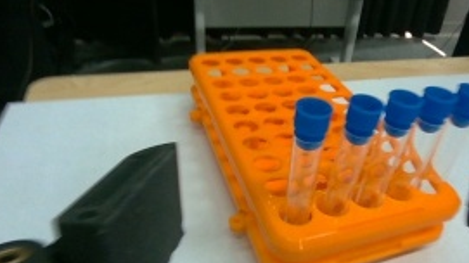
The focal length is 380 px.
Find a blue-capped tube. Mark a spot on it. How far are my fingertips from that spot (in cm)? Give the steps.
Where the fingertips would meet: pixel (322, 178), depth ~ 11.4 cm
Blue-capped tube: pixel (366, 106), depth ~ 16.8 cm
Forward = object depth - fingertip depth = 16.8 - 11.4 = 5.4 cm
Right of the fingertips ~ 2.4 cm
Down from the fingertips ~ -2.8 cm
Total distance = sqrt(forward**2 + right**2 + down**2) = sqrt(5.4**2 + 2.4**2 + (-2.8)**2) = 6.5 cm
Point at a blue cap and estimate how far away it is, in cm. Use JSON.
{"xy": [312, 118], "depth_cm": 16.1}
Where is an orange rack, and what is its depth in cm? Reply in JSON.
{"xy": [251, 83], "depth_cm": 32.7}
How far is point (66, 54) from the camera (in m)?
1.669
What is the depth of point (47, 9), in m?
1.609
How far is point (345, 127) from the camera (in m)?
0.175
